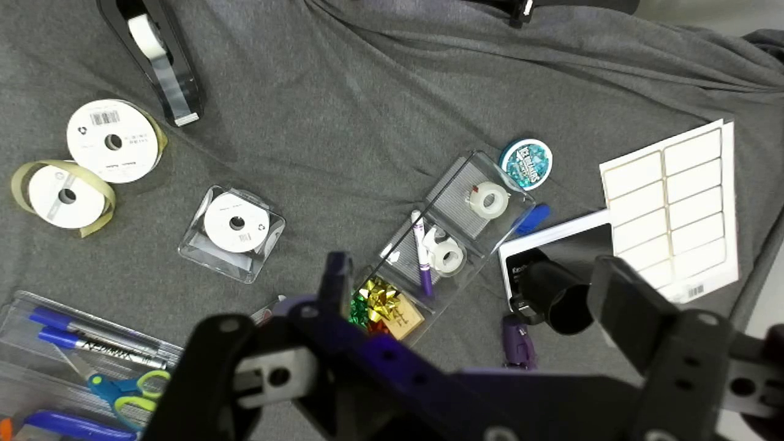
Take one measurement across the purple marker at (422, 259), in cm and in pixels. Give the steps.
True span ~ 13.5 cm
Endpoints: (415, 210), (429, 296)
Apparent span = sqrt((429 - 415)**2 + (296 - 210)**2) = 87 px
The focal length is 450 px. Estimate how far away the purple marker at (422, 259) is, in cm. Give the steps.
Distance = focal length * true span / apparent span = 450 * 13.5 / 87 = 69.8 cm
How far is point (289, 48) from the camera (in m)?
0.562
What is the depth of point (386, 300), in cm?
66.6
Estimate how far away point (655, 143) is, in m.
0.706
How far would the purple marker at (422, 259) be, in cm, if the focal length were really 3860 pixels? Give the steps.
Distance = focal length * true span / apparent span = 3860 * 13.5 / 87 = 599.0 cm
